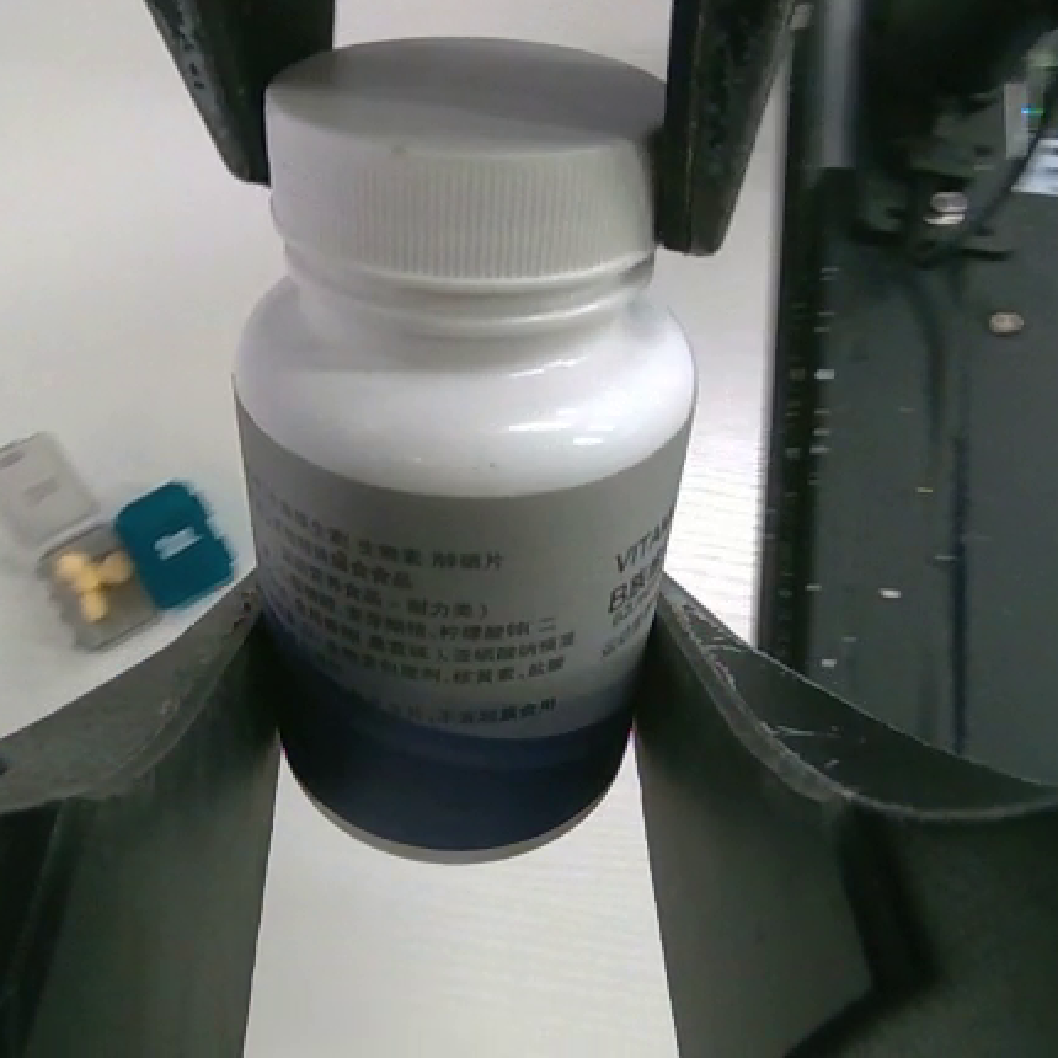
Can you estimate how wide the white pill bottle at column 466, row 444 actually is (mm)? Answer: I'd put it at 47mm.
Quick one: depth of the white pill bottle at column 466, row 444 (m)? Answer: It's 0.088m away.
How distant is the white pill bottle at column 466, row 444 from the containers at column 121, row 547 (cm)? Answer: It comes to 27.6cm.
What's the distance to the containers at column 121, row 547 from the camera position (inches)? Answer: The depth is 13.2in.
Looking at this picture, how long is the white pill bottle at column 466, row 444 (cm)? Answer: That's around 9.6cm.
